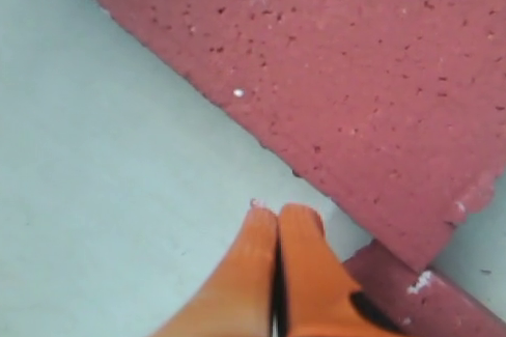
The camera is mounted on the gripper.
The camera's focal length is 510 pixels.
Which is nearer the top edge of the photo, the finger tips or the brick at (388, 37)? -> the brick at (388, 37)
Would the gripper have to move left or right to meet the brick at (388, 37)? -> right
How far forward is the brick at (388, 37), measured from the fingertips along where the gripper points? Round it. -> 3 centimeters
